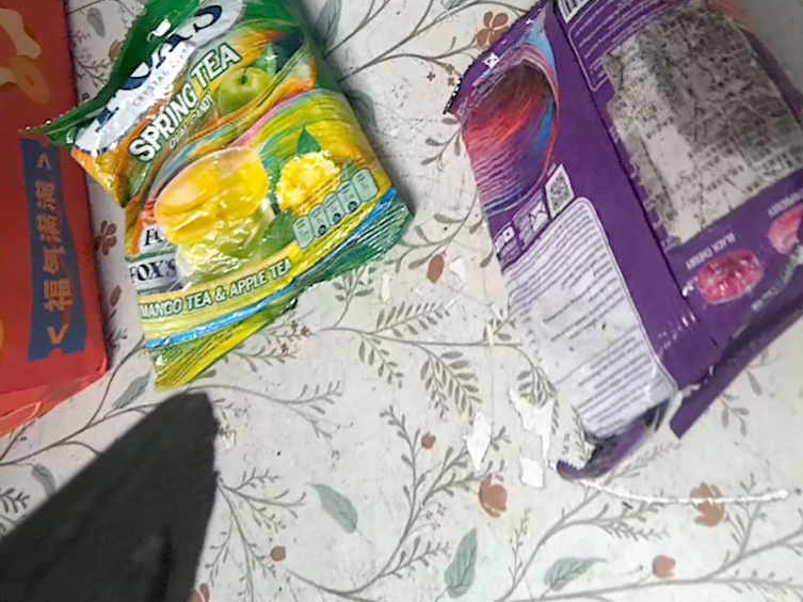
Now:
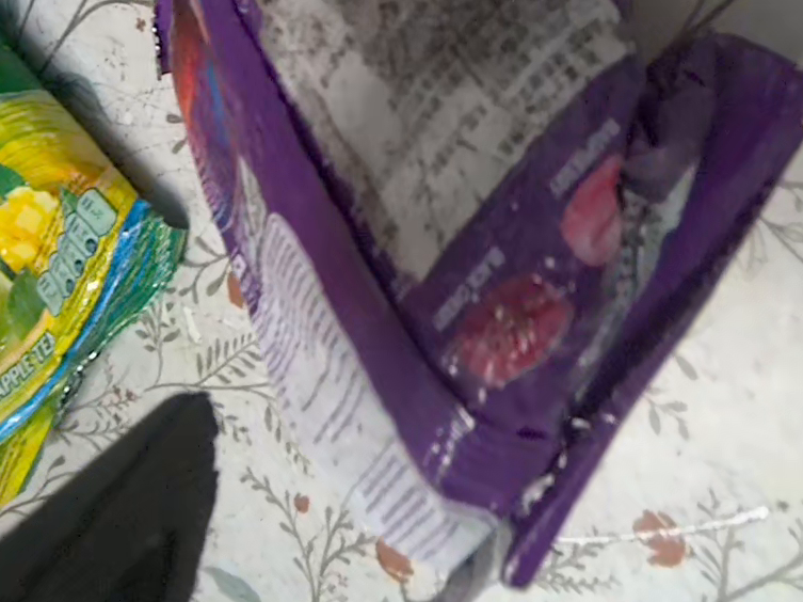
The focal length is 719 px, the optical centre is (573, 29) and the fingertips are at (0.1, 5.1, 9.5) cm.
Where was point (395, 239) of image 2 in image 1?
[673, 219]
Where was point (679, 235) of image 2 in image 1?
[802, 269]
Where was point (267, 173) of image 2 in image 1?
[585, 175]
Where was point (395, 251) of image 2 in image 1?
[670, 225]
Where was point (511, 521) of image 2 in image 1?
[681, 396]
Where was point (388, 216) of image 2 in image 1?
[672, 207]
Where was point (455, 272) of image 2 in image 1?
[706, 241]
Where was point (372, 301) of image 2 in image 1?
[650, 249]
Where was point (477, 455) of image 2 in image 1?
[687, 342]
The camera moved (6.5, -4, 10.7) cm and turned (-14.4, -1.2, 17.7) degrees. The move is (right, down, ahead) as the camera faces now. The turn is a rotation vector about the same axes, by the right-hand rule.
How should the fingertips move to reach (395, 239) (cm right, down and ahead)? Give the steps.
Same point in image 1: (673, 219)
Lens distortion: small
With the camera's turn undone = (673, 219) rotated by (14.4, 1.2, -17.7) degrees = (710, -3)
Parallax in x = 710 − 395 = 315 px
Pixels from centre = 710 − 573 = 137 px
Depth = (focal length × move right − pixels from centre × move ahead) / parallax = (719 × 6.5 − 137 × 10.7) / 315 = (4673.5 − 1465.9) / 315 = 3207.6 / 315 = 10.2 cm
Right of the camera ≈ -2.5 cm
Down from the camera ≈ 2.8 cm
Offset = (right, down, depth) − fingertips = (-2.5, 2.8, 10.2) − (0.1, 5.1, 9.5) = (-2.6, -2.3, 0.7) cm
Between the fingers? no
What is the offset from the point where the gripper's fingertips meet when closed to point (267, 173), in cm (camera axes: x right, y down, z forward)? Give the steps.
Same point in image 1: (585, 175)
Lens distortion: small
With the camera's turn undone = (585, 175) rotated by (14.4, 1.2, -17.7) degrees = (615, -17)
Parallax in x = 615 − 267 = 348 px
Pixels from centre = 615 − 573 = 42 px
Depth = (focal length × move right − pixels from centre × move ahead) / parallax = (719 × 6.5 − 42 × 10.7) / 348 = (4673.5 − 449.4) / 348 = 4224.1 / 348 = 12.1 cm
Right of the camera = (x − centre x) × depth / focal length = (267 − 573) × 12.1 / 719 = -5.1 cm
Down from the camera = (y − centre y) × depth / focal length = (173 − 29) × 12.1 / 719 = 2.4 cm
Offset = (right, down, depth) − fingertips = (-5.1, 2.4, 12.1) − (0.1, 5.1, 9.5) = (-5.2, -2.7, 2.6) cm
Between the fingers? no
